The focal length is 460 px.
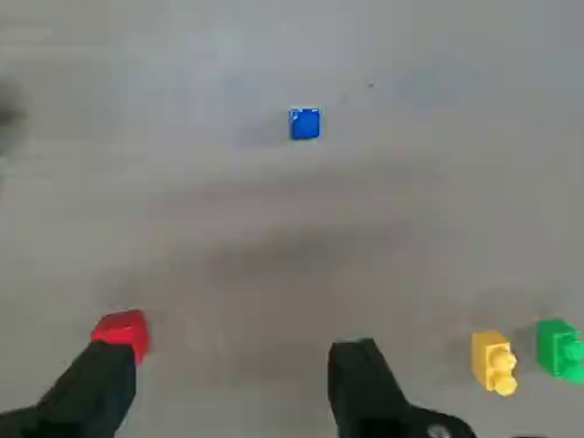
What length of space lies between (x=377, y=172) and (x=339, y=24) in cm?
17.6

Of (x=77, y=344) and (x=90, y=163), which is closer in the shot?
(x=90, y=163)

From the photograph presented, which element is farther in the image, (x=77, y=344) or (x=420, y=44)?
(x=77, y=344)

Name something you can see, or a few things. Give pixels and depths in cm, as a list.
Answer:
- red cube (123, 331): 51.4 cm
- blue cube (304, 123): 49.4 cm

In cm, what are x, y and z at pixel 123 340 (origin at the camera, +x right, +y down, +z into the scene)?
(-19.3, 13.9, 51.3)

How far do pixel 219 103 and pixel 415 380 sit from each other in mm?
437

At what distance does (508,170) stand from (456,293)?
166mm

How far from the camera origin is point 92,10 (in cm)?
48.1

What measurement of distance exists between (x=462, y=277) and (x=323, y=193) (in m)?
0.210

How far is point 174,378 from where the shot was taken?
58.3cm

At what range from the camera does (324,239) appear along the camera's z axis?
22.17 inches

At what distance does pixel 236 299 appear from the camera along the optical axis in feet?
1.866

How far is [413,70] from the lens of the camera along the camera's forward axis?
0.530 meters

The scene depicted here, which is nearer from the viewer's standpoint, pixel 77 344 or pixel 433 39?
pixel 433 39

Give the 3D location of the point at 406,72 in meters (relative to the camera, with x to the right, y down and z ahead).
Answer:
(0.132, -0.170, 0.529)

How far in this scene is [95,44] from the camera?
19.25 inches

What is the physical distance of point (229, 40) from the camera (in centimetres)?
50.2

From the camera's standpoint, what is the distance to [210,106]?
0.516m
